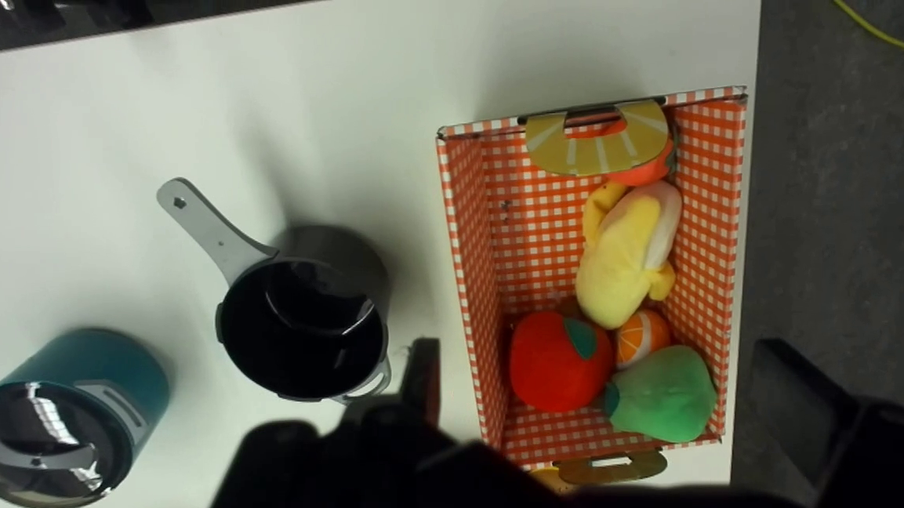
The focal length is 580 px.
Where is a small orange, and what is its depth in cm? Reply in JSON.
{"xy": [644, 332], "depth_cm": 45.2}
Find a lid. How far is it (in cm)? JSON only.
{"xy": [56, 455], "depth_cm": 42.0}
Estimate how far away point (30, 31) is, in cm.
38.7
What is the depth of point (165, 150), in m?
0.42
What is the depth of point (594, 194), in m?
0.43
